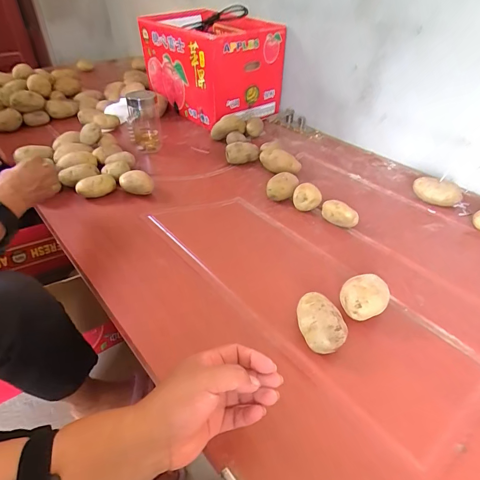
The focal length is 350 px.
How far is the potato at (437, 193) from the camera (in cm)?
73.4
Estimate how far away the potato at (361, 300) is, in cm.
49.1
